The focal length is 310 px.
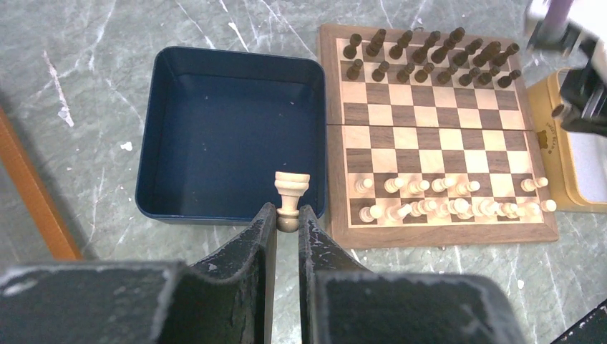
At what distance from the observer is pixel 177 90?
376 mm

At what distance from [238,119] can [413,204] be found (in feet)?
0.755

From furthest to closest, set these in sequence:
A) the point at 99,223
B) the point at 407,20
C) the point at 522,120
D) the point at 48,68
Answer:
the point at 407,20
the point at 522,120
the point at 48,68
the point at 99,223

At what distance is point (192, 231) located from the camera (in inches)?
13.45

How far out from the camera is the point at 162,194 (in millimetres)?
343

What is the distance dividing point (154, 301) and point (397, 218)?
0.326 m

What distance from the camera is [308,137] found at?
0.385 m

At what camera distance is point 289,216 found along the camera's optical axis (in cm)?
13.4

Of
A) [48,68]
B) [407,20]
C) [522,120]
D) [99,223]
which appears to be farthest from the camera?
[407,20]

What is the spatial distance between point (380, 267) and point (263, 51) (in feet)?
1.021

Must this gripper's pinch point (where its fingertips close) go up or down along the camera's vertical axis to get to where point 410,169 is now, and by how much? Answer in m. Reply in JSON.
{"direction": "up", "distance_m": 0.023}

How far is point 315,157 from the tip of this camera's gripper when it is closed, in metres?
0.234

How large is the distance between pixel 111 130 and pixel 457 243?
0.422 m

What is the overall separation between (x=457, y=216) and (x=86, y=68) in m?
0.478

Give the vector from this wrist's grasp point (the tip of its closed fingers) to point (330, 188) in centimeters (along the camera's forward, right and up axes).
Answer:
(20.2, 3.7, 0.1)

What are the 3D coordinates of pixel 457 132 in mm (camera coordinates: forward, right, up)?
(392, 198, 53)

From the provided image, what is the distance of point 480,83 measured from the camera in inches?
16.42

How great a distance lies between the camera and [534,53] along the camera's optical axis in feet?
1.567

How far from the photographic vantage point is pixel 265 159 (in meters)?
0.371

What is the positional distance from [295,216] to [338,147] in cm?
24.0

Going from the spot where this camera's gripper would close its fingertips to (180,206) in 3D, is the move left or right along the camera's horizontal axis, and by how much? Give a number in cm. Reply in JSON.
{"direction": "left", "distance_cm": 13.1}

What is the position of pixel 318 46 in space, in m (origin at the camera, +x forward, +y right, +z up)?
(0.407, 0.020, 0.168)

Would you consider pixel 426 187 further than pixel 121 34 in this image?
No

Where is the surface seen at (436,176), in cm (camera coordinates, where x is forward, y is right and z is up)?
(37.4, 16.3, -0.3)

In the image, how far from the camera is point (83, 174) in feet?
1.113

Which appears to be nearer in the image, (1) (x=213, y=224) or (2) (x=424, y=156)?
(1) (x=213, y=224)

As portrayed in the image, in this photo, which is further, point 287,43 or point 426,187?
point 287,43
